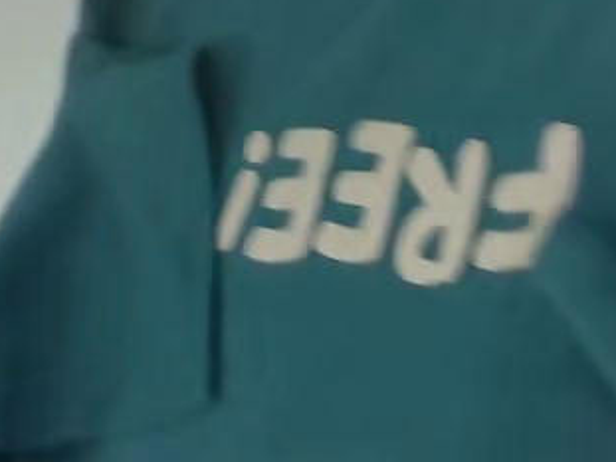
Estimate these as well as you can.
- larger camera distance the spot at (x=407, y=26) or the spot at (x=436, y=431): spot at (x=407, y=26)
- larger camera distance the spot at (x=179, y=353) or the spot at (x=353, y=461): spot at (x=179, y=353)
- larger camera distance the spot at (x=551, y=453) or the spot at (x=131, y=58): spot at (x=131, y=58)
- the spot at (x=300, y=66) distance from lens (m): 0.49
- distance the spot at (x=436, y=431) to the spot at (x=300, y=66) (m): 0.18
